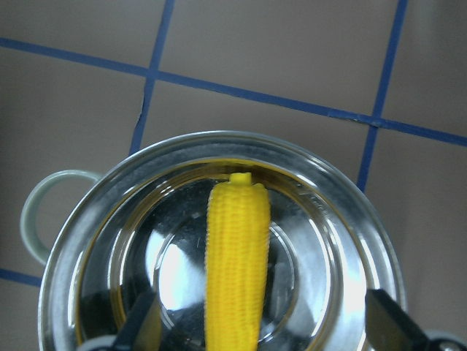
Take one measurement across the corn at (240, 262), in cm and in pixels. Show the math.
True size ≈ 4.8 cm
Opposite edges: (205, 260), (266, 264)
Apparent size = √((266 − 205)² + (264 − 260)²) = 61 px
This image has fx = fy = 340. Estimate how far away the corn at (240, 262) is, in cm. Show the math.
Distance from the camera = focal length × true size / apparent size = 340 × 4.8 / 61 = 26.8 cm
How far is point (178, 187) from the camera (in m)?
0.28
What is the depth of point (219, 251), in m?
0.26
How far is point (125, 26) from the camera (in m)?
0.36
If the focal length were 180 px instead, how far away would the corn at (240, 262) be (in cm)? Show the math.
Distance from the camera = focal length × true size / apparent size = 180 × 4.8 / 61 = 14.2 cm
